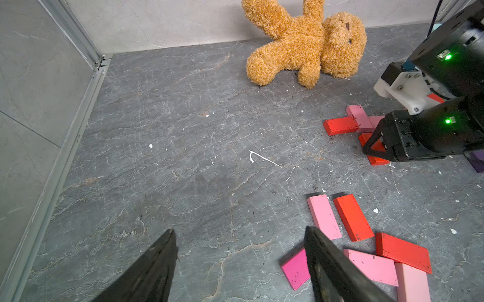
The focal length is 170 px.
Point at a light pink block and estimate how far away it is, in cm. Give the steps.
Location: (320, 208)
Edge pixels: (314, 221), (333, 214)
Size in the image = sqrt((333 - 314)**2 + (221 - 214)**2) = 20 px
Physical size ~ 3.3 cm
Distance from the camera = focal length * physical size / size in the image = 170 * 3.3 / 20 = 28.1 cm
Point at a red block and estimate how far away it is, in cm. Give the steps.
Location: (395, 249)
Edge pixels: (400, 262), (408, 241)
Size in the image = sqrt((408 - 400)**2 + (262 - 241)**2) = 22 px
Physical size ~ 3.0 cm
Distance from the camera = focal length * physical size / size in the image = 170 * 3.0 / 22 = 23.2 cm
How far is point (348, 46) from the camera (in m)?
0.379
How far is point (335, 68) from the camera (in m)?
0.412
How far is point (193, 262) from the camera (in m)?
0.244
